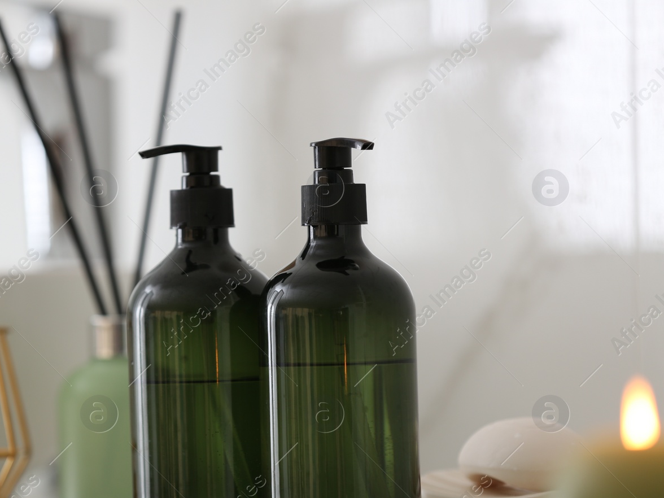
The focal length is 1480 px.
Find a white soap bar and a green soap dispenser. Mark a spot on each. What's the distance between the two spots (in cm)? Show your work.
White soap bar: at (517, 453), depth ≈ 75.0 cm
Green soap dispenser: at (341, 374), depth ≈ 70.7 cm
Offset across the image ≈ 10.2 cm
Depth offset = 75.0 − 70.7 = 4.3 cm
Straight-line distance = √(offset across the image² + depth offset²) = √(10.2² + 4.3²) = 11.1 cm
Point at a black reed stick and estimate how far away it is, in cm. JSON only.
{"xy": [88, 158], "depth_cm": 95.8}
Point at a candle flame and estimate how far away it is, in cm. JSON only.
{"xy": [639, 415], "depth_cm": 58.1}
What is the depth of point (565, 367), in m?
0.849
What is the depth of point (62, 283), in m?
1.049
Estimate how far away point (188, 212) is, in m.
0.752
